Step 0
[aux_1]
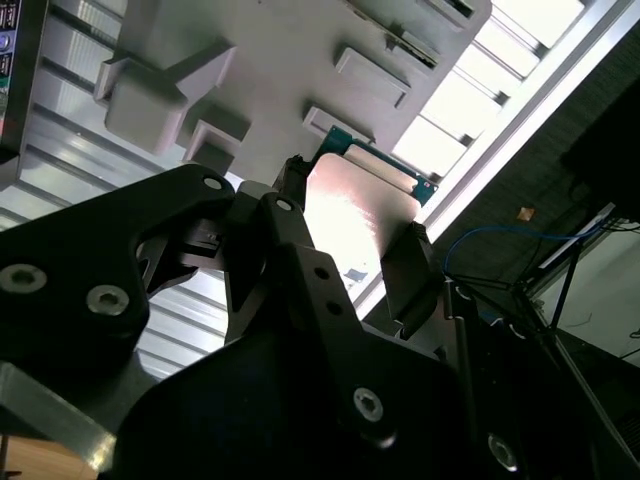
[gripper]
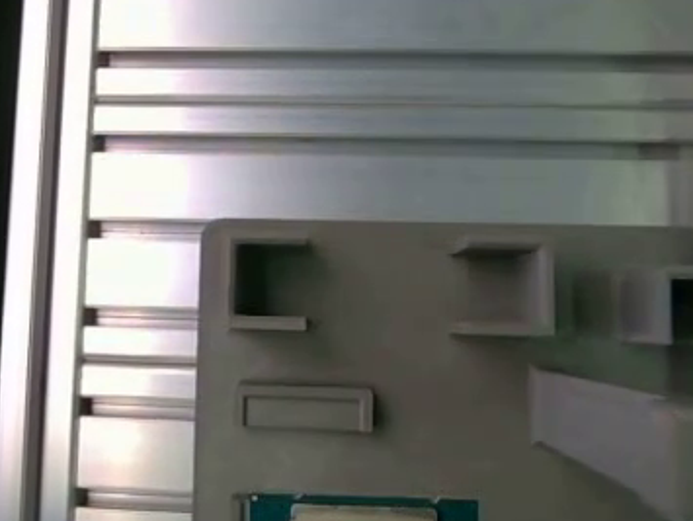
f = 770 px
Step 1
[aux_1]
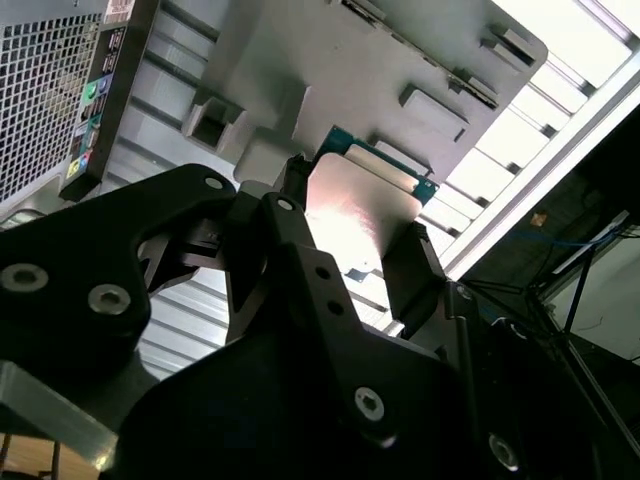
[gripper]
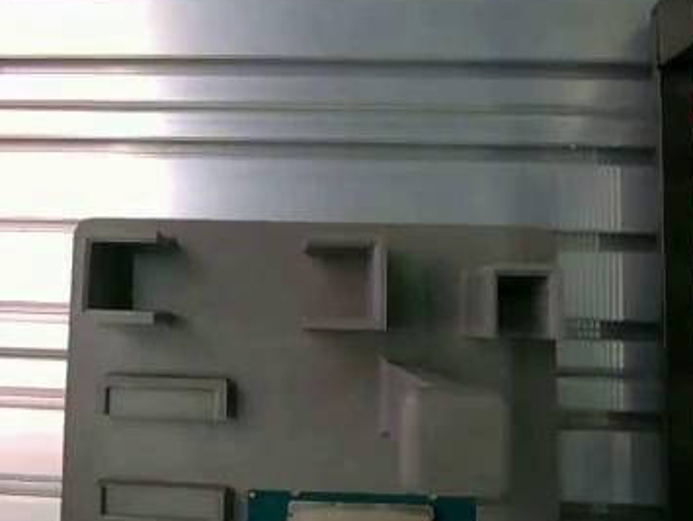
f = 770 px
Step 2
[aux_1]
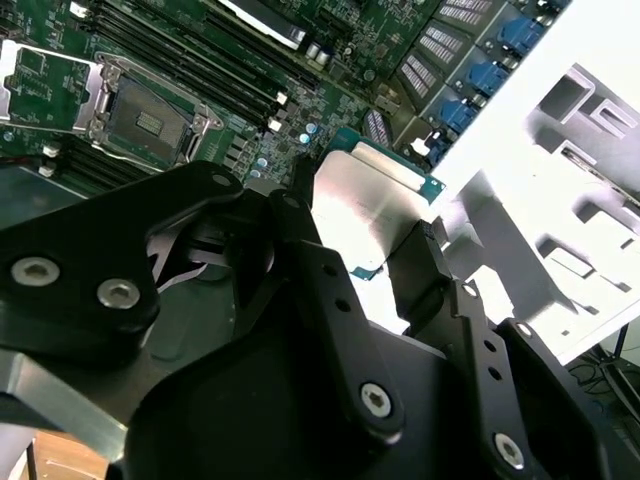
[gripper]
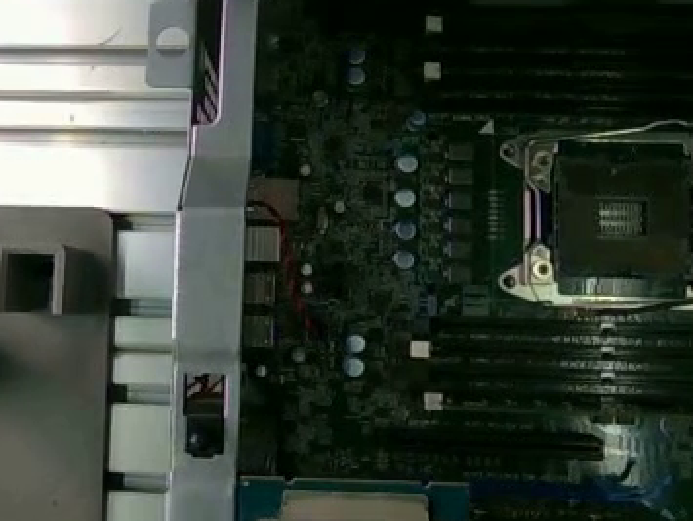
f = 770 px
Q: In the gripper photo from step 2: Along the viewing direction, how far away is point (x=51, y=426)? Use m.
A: About 0.34 metres
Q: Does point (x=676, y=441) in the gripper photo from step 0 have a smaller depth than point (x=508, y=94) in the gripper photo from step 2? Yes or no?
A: Yes
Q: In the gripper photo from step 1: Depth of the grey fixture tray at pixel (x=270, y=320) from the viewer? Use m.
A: About 0.34 metres
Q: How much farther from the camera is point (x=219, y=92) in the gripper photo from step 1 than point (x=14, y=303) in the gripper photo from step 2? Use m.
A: 0.05 metres
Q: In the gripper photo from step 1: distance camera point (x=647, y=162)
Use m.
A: About 0.36 metres
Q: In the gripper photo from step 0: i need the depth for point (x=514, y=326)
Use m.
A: About 0.30 metres
